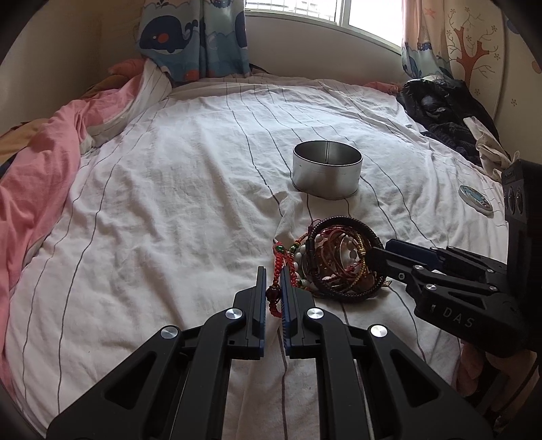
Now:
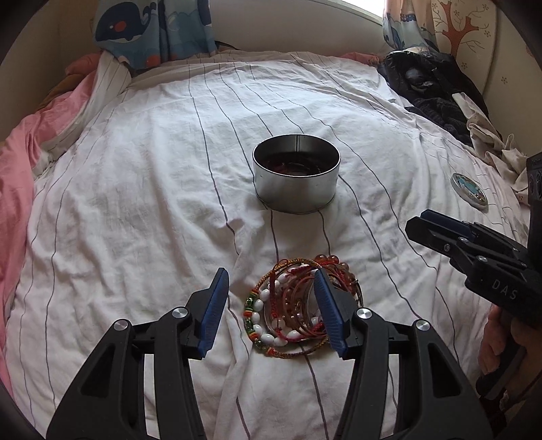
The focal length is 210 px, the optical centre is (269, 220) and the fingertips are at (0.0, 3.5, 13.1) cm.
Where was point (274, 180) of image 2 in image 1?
[311, 170]
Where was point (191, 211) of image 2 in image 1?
[242, 187]
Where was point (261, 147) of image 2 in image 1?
[299, 147]
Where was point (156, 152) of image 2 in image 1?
[208, 144]
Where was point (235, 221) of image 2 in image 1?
[280, 193]
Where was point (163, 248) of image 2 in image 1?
[216, 210]
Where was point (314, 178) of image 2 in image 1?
[343, 168]
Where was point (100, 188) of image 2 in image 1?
[154, 165]
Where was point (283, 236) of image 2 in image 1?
[317, 212]
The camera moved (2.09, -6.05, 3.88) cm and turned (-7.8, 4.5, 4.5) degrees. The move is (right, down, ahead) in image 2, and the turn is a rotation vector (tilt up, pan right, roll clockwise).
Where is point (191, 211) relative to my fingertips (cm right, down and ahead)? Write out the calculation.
Match in image 1: (242, 187)
Lens distortion: small
Corrected for the turn = (242, 187) rotated by (7.8, -4.5, -4.5) degrees = (220, 159)
Parallax in y = 159 - 211 = -52 px
Pixels from centre = 159 - 220 = -61 px
Depth = (focal length * move down - pixels from centre * move ahead) / parallax = (210 * (-6.05) - (-61) * 3.88) / (-52) = (-1270.5 - (-236.68)) / (-52) = -1033.82 / (-52) = 19.9 cm
Right of the camera ~ -7.7 cm
Down from the camera ~ -0.9 cm
From the fingertips = (right, down, depth) - fingertips = (-7.7, -0.9, 19.9) - (0.0, 3.5, 13.1) = (-7.7, -4.4, 6.8) cm
Is that point where the fingertips would close? no
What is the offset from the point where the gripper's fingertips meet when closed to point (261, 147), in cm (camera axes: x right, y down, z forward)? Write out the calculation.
Match in image 1: (299, 147)
Lens distortion: small
Corrected for the turn = (299, 147) rotated by (7.8, -4.5, -4.5) degrees = (276, 112)
Parallax in y = 112 - 147 = -35 px
Pixels from centre = 112 - 220 = -108 px
Depth = (focal length * move down - pixels from centre * move ahead) / parallax = (210 * (-6.05) - (-108) * 3.88) / (-35) = (-1270.5 - (-419.04)) / (-35) = -851.46 / (-35) = 24.3 cm
Right of the camera ~ -1.0 cm
Down from the camera ~ -8.9 cm
From the fingertips = (right, down, depth) - fingertips = (-1.0, -8.9, 24.3) - (0.0, 3.5, 13.1) = (-1.0, -12.4, 11.2) cm
Is that point where the fingertips would close? no
